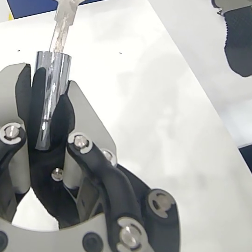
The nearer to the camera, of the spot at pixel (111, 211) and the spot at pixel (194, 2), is the spot at pixel (111, 211).
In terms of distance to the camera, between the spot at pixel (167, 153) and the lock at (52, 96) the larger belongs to the spot at pixel (167, 153).
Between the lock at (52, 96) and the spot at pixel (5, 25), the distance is 609 mm.
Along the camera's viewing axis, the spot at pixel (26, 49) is 511 mm out.
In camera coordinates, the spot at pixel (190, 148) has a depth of 419 mm.
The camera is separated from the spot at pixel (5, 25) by 556 mm.
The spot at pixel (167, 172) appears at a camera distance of 398 mm.
